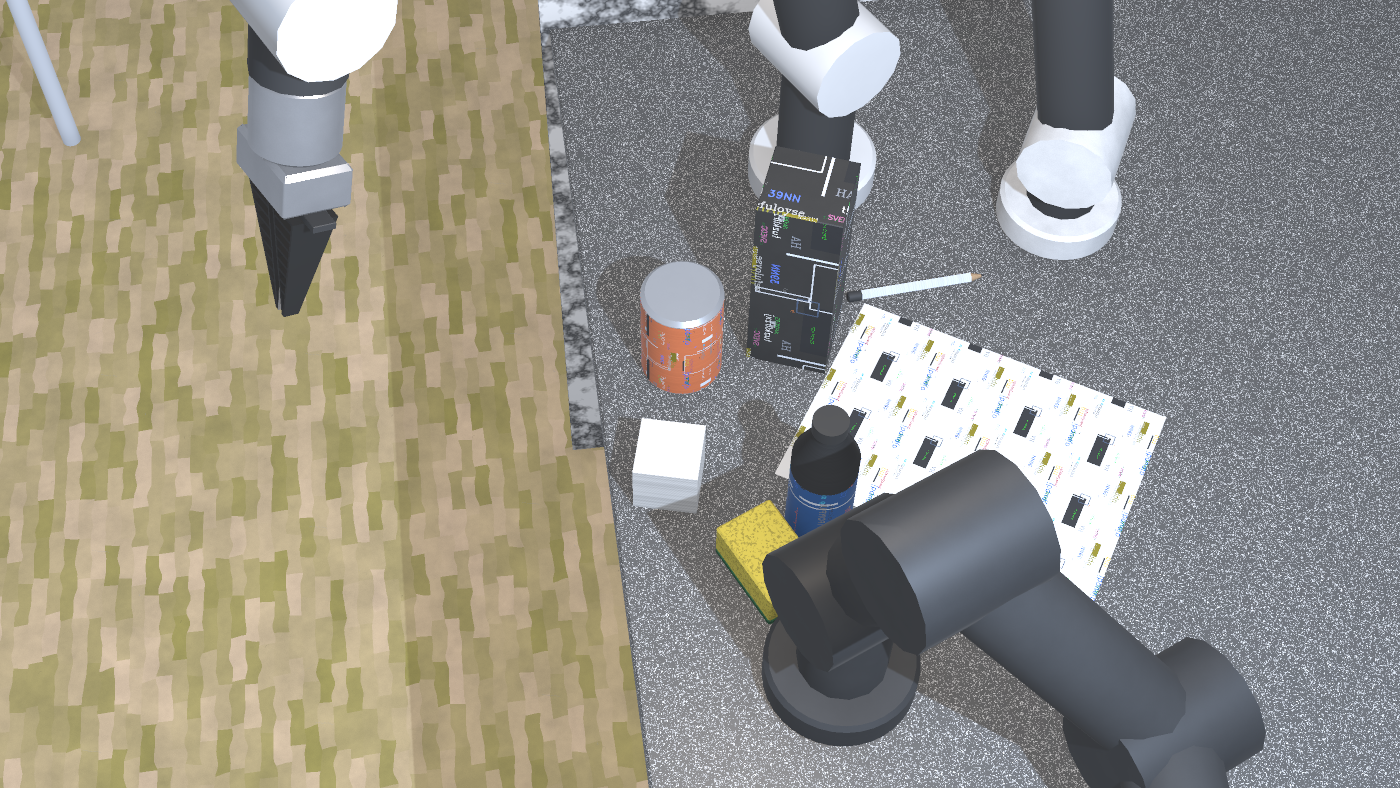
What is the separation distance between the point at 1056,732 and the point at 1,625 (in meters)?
1.550

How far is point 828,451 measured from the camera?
58.06 inches

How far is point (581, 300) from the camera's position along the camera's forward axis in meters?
2.336

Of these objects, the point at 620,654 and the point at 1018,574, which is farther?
the point at 620,654

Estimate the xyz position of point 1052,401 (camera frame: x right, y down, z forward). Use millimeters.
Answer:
(322, 7, 1684)

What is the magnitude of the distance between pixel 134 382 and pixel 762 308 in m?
1.361

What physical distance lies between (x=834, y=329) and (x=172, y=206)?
4.980 feet

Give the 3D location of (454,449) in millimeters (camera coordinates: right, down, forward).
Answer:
(-349, 79, 2622)

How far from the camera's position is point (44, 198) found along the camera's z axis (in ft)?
9.405

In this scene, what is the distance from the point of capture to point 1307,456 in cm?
165.5

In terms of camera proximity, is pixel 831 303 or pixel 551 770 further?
pixel 551 770

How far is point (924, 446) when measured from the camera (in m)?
1.654

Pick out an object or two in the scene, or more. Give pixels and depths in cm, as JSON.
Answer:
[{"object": "can", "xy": [681, 326], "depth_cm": 159.2}]

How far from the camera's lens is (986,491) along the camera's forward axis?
1.176 m

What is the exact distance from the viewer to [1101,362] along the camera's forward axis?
1.710 meters

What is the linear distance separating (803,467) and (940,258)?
14.61 inches

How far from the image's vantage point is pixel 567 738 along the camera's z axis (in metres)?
2.379

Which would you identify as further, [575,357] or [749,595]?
[575,357]
